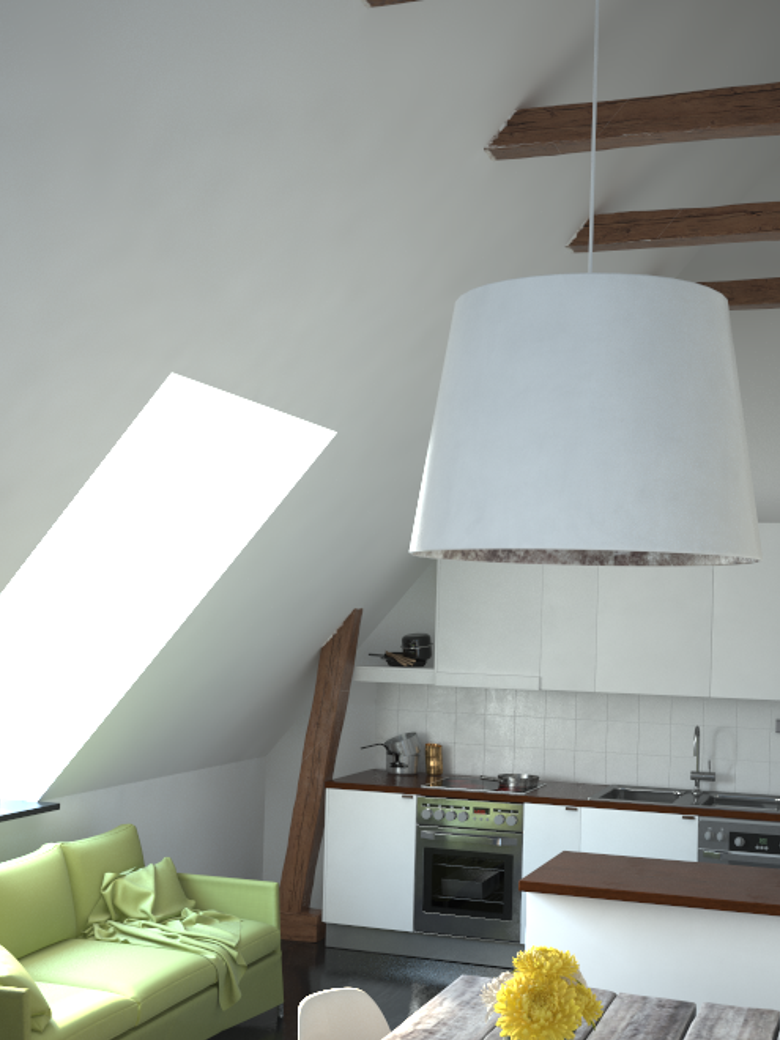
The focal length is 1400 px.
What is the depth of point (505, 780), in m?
7.676
